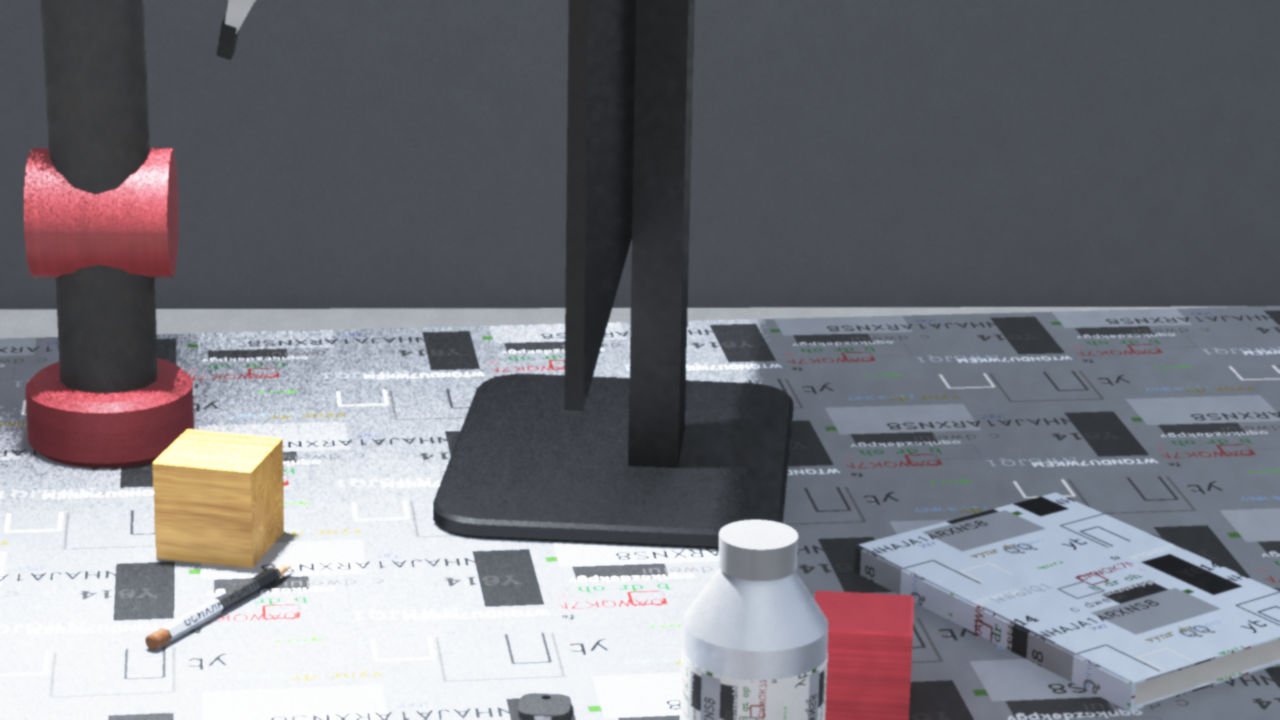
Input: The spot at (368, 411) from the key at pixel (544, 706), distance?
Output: The spot at (368, 411) and the key at pixel (544, 706) are 0.39 m apart.
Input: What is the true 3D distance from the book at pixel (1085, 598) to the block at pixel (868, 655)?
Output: The 3D distance between the book at pixel (1085, 598) and the block at pixel (868, 655) comes to 0.15 m.
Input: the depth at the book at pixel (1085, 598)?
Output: The photo places the book at pixel (1085, 598) at a depth of 1.42 m.
